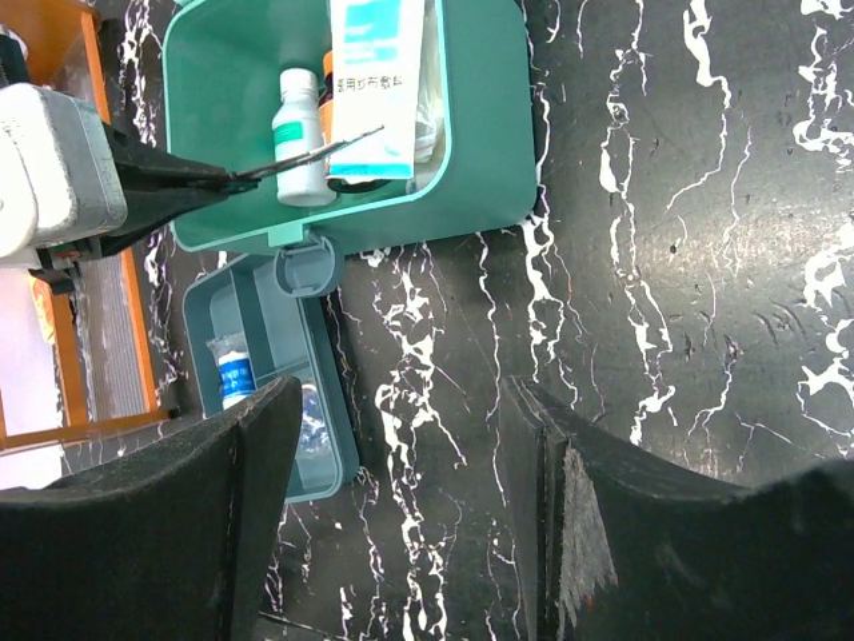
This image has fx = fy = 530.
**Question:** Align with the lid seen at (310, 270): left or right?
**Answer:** left

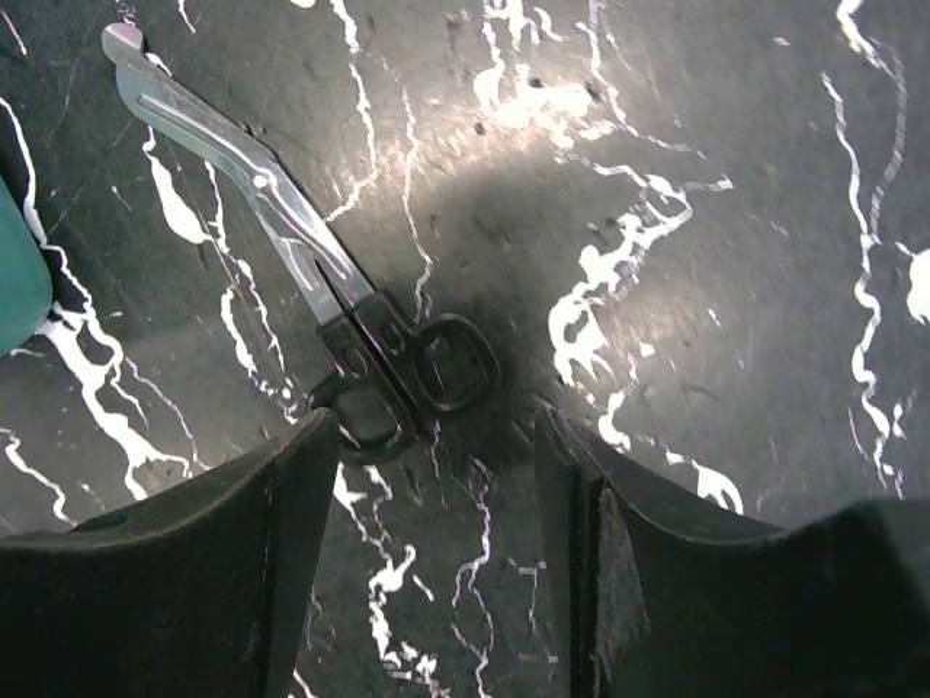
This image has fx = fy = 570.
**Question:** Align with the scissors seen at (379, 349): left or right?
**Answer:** left

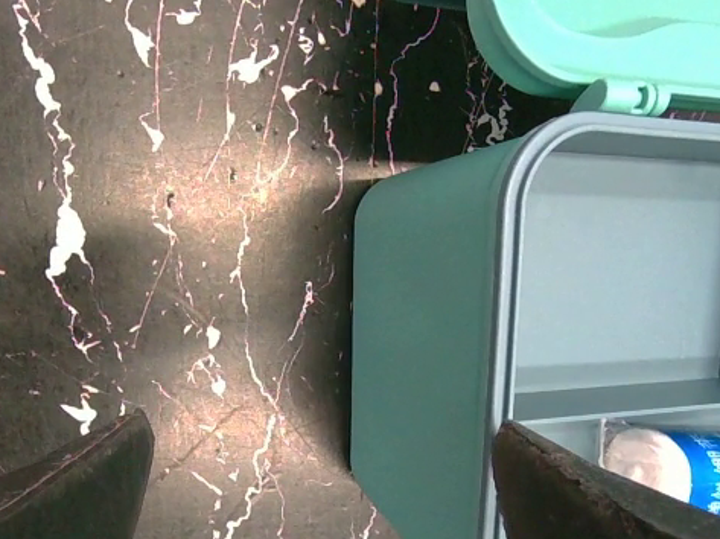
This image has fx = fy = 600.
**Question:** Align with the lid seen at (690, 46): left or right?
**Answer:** right

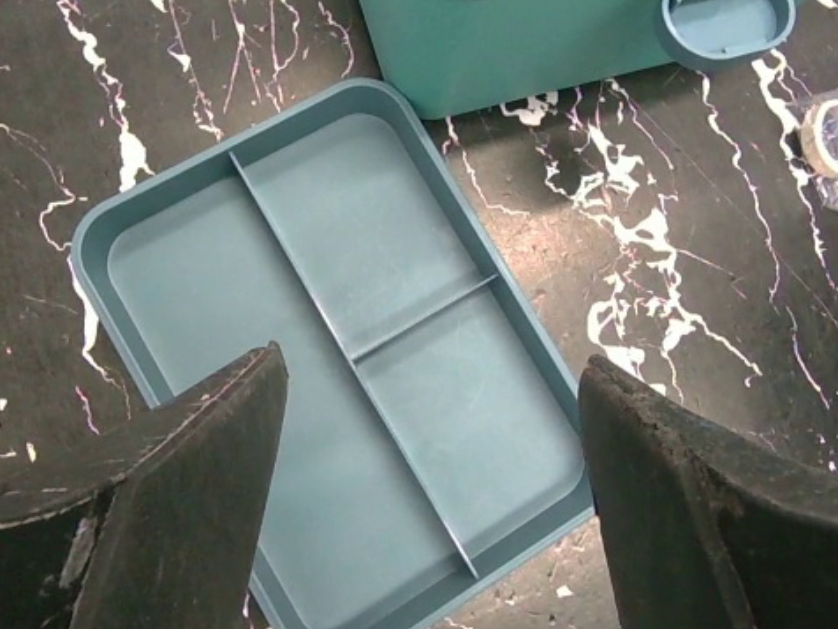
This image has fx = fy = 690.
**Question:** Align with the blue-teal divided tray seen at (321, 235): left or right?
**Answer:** left

